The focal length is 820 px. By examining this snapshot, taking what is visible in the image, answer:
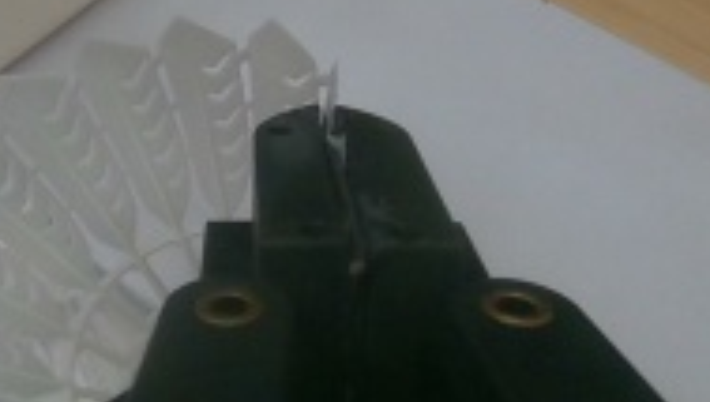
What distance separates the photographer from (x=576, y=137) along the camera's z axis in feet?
1.146

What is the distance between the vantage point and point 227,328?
2.72 inches

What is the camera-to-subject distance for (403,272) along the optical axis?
0.080 metres

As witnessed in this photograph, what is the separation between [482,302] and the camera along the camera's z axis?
7.5 cm

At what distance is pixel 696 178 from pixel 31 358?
0.279 metres

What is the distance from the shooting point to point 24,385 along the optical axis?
146 mm

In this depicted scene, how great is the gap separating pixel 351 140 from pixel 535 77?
0.897 feet

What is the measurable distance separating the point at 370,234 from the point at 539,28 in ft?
1.046

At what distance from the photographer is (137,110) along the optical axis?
0.160 metres

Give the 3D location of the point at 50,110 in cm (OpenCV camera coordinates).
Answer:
(-6.1, -1.8, 15.7)

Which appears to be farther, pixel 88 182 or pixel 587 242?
pixel 587 242

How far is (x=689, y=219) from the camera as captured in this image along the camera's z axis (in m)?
0.334

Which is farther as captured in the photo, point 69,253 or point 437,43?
point 437,43

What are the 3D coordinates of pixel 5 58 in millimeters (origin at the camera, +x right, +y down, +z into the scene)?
(-146, -59, 323)

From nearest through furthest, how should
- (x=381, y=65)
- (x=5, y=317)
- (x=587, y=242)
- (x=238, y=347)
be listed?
(x=238, y=347) → (x=5, y=317) → (x=587, y=242) → (x=381, y=65)

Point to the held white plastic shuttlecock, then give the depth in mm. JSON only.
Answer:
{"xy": [13, 249], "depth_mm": 150}

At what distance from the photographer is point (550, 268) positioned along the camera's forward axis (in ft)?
1.038

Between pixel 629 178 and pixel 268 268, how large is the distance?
0.287 meters
